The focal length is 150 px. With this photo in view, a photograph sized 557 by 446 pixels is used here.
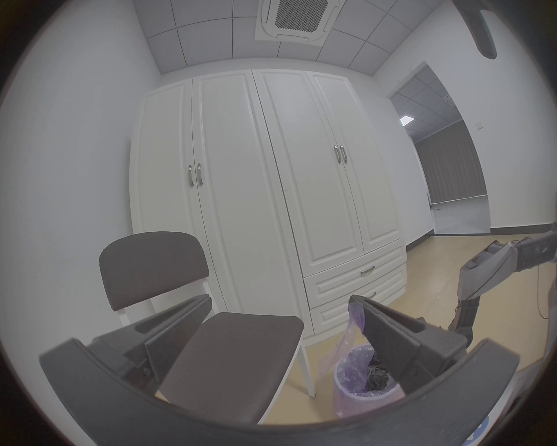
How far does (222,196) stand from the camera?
672 millimetres

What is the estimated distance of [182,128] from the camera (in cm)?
64.3

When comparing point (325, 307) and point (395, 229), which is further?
point (395, 229)

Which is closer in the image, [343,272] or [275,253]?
[275,253]

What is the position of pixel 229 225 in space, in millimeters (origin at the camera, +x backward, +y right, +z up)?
(-672, -225, -8)

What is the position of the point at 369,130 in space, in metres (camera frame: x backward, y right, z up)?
(-0.865, 0.648, 0.663)

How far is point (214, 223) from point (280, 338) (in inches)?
21.06

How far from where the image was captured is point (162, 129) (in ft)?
2.036

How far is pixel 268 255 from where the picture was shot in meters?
0.700

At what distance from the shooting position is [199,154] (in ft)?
2.156

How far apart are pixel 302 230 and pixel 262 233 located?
0.633 feet

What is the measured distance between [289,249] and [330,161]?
1.762 ft

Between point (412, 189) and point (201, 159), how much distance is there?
98.06 inches

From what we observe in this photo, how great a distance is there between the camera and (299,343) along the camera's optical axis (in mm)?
389

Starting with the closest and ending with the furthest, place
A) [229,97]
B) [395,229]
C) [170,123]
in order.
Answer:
[170,123] → [229,97] → [395,229]

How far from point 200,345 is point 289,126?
1037 mm

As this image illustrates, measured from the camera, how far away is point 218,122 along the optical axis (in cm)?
68.0

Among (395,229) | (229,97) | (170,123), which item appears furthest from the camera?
(395,229)

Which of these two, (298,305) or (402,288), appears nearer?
(298,305)

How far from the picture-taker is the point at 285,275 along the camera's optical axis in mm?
710

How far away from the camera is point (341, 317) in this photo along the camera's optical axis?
0.759 metres

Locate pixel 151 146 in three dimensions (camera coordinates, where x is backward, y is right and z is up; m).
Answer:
(-0.607, -0.685, 0.421)

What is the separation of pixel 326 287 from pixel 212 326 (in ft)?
1.889
